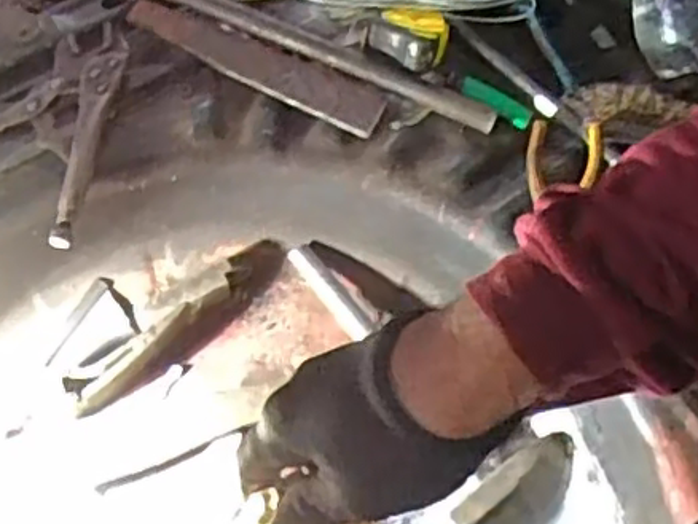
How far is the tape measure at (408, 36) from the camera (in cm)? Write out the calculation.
Edges: (366, 39), (449, 39)
Real size ≈ 7.4 cm
Size in pixels = 449 − 366 = 83 px
Focal length ≈ 890 px
Distance = focal length × real size / size in pixels = 890 × 7.4 / 83 = 79.3 cm
